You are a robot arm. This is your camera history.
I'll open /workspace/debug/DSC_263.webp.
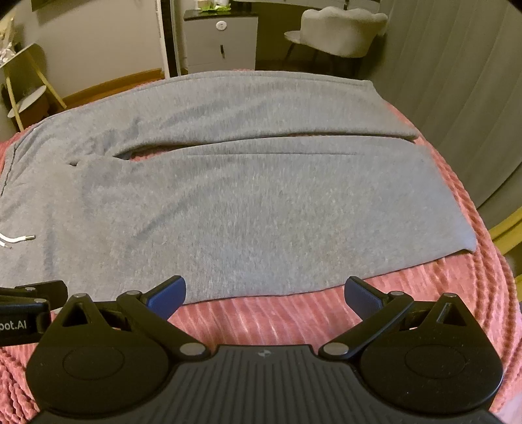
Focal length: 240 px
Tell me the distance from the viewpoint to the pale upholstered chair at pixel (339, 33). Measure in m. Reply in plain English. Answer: Roughly 0.920 metres from the viewpoint.
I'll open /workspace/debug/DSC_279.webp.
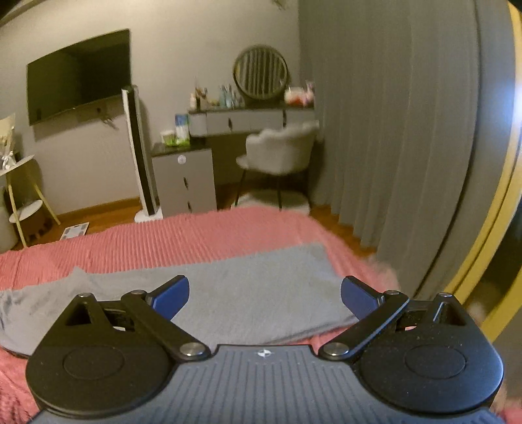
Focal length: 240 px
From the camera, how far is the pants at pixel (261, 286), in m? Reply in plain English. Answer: Its depth is about 0.516 metres.
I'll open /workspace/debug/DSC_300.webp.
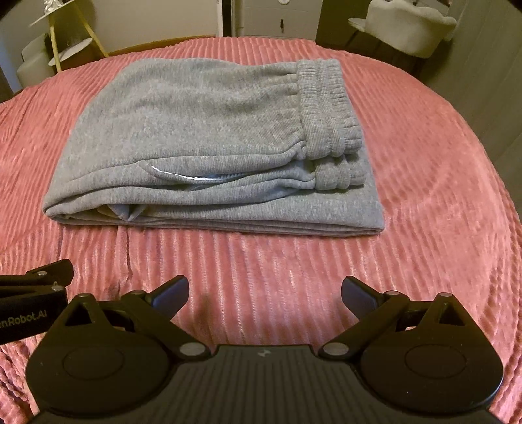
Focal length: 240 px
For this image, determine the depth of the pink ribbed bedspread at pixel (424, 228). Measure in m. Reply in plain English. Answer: I'd say 0.239 metres.
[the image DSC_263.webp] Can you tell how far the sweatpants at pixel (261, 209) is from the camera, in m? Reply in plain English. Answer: Approximately 0.309 metres.
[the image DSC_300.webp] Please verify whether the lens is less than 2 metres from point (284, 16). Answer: yes
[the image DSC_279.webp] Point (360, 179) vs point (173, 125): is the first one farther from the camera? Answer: no
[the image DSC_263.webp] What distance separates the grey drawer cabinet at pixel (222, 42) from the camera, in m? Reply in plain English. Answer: Maybe 1.069 metres.
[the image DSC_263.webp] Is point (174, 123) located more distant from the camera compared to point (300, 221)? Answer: yes
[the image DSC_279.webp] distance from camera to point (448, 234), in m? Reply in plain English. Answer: About 0.800 metres.
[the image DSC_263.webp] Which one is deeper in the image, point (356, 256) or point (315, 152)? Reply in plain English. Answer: Point (315, 152) is more distant.
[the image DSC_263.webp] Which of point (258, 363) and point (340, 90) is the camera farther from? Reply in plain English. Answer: Point (340, 90) lies farther out.
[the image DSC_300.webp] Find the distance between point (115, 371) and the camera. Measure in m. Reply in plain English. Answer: I'd estimate 0.042 metres.
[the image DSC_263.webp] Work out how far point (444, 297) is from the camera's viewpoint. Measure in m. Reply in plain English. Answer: 0.075 metres or so.
